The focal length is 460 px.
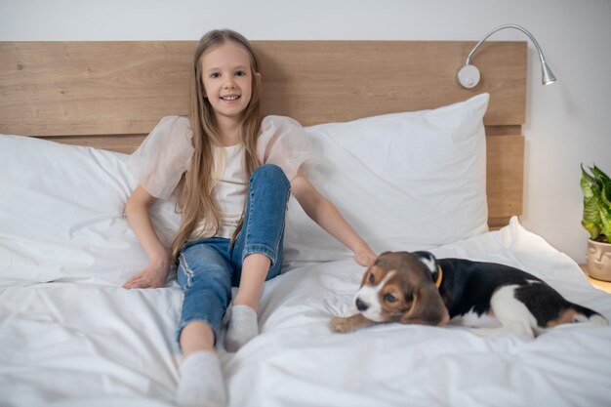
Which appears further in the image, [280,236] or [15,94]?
[15,94]

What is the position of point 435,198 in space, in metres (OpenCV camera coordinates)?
(0.40, -0.02, 1.41)

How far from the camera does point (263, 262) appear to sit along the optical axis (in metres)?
1.02

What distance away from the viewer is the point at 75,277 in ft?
3.78

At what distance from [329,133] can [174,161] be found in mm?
478

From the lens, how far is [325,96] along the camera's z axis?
5.07 feet

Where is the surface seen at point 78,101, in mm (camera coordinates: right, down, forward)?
(-705, -318, 1417)

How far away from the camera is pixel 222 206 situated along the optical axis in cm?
129

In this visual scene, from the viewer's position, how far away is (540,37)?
1671mm

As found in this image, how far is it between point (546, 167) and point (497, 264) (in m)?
1.01

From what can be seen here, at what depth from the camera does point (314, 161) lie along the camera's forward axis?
137 cm

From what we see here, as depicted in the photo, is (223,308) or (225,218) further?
(225,218)

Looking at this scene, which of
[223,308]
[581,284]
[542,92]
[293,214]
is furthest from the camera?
[542,92]

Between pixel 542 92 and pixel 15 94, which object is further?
pixel 542 92

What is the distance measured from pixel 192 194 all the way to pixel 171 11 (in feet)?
2.08

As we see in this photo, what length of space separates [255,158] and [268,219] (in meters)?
0.31

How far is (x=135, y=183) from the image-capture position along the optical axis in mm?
1280

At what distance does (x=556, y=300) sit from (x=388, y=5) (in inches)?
44.9

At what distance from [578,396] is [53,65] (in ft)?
5.03

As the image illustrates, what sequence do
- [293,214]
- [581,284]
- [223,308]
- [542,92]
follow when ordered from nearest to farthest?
1. [223,308]
2. [581,284]
3. [293,214]
4. [542,92]

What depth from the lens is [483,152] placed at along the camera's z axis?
1473 millimetres

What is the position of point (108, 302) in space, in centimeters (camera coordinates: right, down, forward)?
(-42, 21, 97)

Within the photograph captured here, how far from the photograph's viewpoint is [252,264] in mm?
1010
